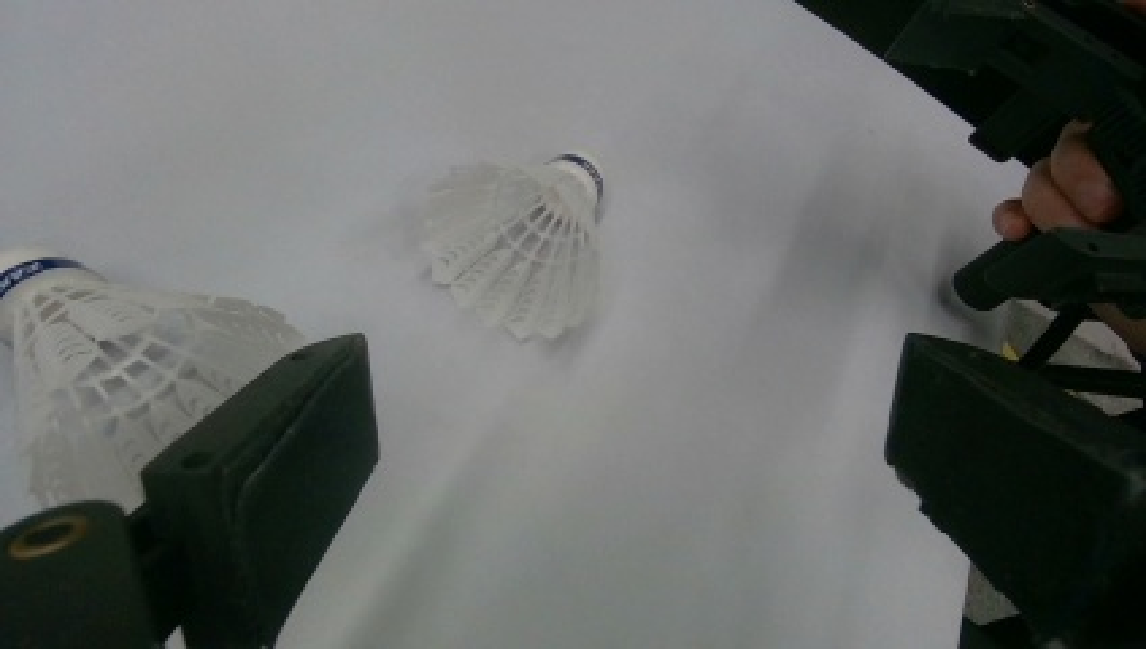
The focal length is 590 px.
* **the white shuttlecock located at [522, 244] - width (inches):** 3
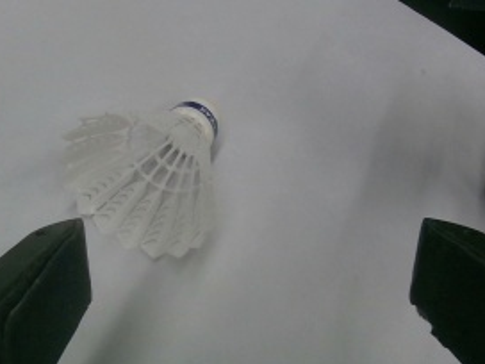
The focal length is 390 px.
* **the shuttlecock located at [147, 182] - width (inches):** 3
